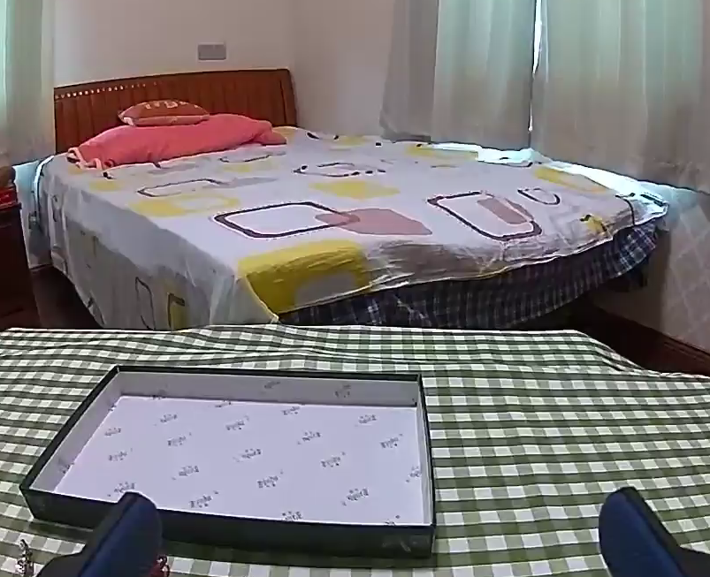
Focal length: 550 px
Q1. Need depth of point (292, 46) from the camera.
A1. Around 301.1 cm.

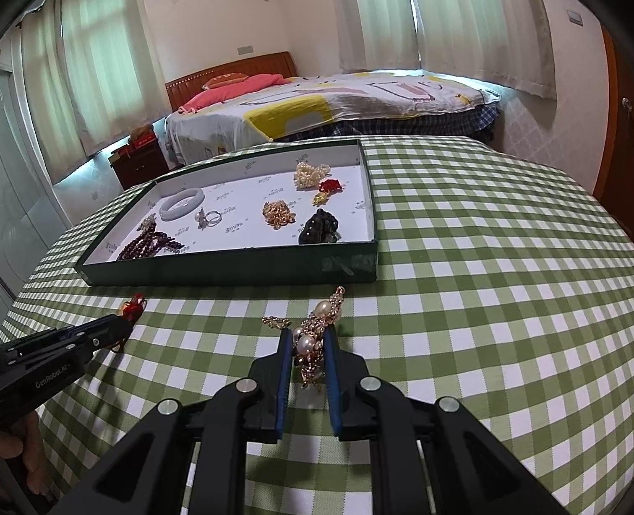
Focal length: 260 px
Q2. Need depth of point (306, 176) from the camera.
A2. Around 27.6 cm.

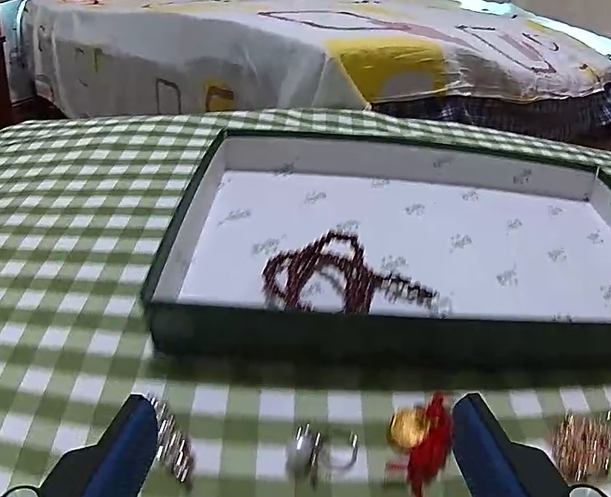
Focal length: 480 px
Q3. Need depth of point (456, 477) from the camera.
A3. Around 16.9 cm.

